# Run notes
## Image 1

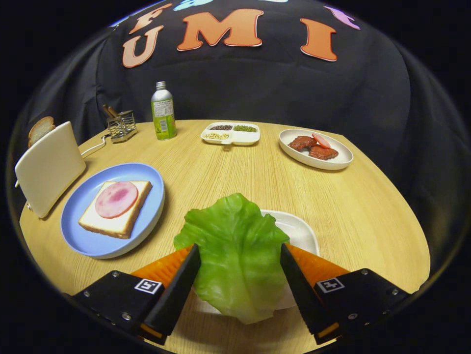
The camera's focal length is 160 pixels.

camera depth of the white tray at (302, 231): 179 mm
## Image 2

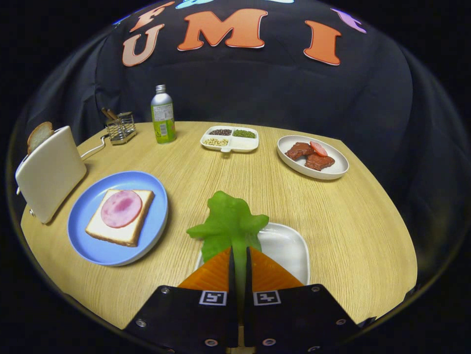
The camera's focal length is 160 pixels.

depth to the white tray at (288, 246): 194 mm
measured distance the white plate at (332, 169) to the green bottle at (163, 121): 476 mm
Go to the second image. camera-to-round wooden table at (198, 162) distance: 367 mm
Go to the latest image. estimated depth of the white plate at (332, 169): 357 mm
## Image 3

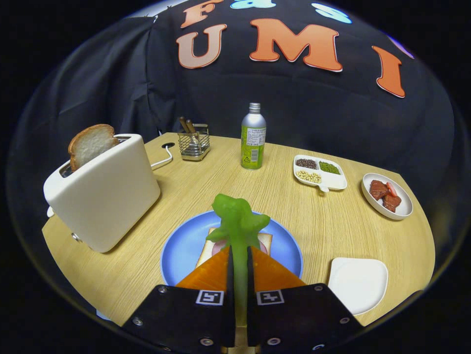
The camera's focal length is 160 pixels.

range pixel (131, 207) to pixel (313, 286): 300 mm
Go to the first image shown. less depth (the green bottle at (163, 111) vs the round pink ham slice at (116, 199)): The round pink ham slice
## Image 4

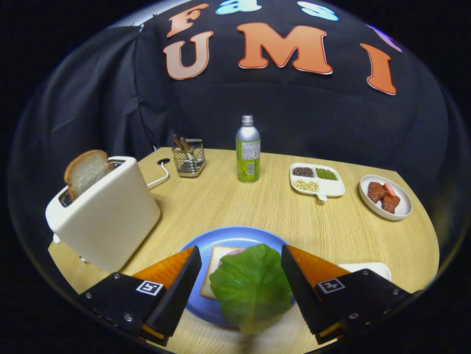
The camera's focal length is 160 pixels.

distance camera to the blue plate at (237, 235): 269 mm
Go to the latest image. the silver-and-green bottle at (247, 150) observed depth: 394 mm
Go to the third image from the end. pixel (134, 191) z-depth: 235 mm
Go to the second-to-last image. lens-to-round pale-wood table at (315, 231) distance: 262 mm
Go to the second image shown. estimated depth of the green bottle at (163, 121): 391 mm
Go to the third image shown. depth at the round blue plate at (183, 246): 219 mm
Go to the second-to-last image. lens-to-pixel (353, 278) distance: 153 mm
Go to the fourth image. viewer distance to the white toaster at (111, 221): 189 mm
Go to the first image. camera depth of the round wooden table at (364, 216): 198 mm
